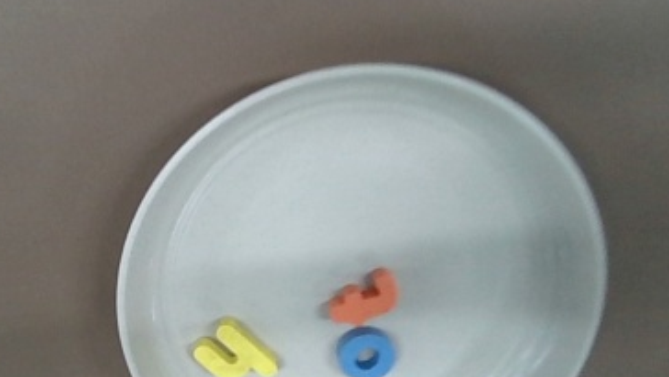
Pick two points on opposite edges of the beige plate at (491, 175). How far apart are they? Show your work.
Physical size ≈ 19.7 cm
Opposite edges: (118, 285), (605, 285)
Apparent size = 605 - 118 = 487 px
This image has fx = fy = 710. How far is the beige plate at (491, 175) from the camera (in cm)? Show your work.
Distance from the camera = focal length × physical size / apparent size = 710 × 19.7 / 487 = 28.7 cm
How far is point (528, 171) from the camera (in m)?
0.280
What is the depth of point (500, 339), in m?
0.317
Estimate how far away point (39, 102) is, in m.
0.278
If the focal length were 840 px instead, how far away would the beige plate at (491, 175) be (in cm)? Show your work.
Distance from the camera = focal length × physical size / apparent size = 840 × 19.7 / 487 = 34.0 cm
